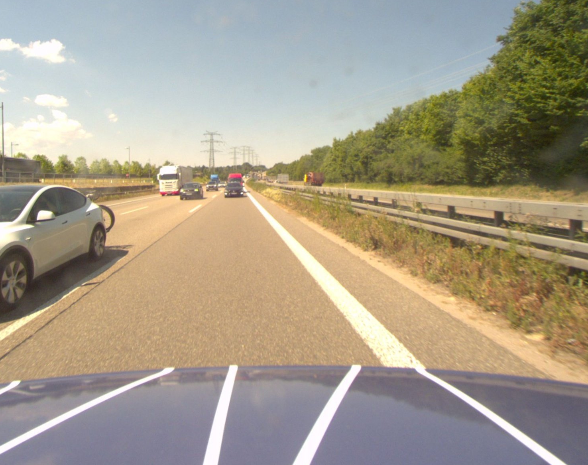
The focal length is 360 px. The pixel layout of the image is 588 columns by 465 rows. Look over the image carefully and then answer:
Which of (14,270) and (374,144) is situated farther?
(374,144)

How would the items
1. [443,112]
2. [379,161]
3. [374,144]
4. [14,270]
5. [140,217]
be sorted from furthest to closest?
[374,144] → [379,161] → [443,112] → [140,217] → [14,270]

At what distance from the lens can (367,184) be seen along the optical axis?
2959 inches

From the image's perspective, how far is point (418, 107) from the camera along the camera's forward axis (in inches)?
2721

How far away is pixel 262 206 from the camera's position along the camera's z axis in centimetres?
2247

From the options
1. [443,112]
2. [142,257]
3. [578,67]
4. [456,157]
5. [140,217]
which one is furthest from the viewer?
[443,112]

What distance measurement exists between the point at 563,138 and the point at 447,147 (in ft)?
64.4

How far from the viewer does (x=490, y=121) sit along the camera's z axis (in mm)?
37459

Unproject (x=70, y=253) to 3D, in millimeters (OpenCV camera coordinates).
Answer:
(-3903, 392, 5844)

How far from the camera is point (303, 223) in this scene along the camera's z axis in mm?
14090

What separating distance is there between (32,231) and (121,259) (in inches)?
127

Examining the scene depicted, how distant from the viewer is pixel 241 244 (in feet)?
31.6

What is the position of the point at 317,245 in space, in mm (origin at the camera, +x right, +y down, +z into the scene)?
(487, 296, 9407)

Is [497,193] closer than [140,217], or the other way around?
[140,217]

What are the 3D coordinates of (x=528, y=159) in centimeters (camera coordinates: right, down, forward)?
(2071, -687, 3644)

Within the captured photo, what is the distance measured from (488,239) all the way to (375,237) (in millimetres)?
3378

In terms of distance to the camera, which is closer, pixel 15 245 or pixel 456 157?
pixel 15 245

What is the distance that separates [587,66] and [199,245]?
31.1 metres

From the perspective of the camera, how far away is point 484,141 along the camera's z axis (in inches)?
1593

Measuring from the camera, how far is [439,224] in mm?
8498

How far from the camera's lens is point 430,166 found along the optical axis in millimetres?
53209

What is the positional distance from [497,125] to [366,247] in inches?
1375

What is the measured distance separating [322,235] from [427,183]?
47939 millimetres
